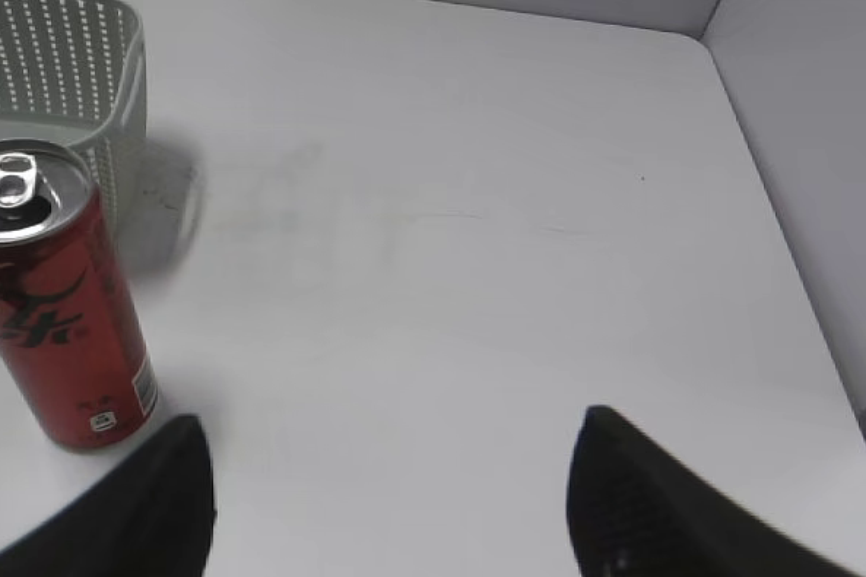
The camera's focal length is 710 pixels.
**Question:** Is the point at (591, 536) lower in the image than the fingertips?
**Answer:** yes

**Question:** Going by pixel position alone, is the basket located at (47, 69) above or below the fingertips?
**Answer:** above

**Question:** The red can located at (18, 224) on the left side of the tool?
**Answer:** yes

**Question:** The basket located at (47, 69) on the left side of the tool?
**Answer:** yes

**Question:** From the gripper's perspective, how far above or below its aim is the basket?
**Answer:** up by 2.9 cm

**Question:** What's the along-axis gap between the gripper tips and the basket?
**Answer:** 38.4 cm

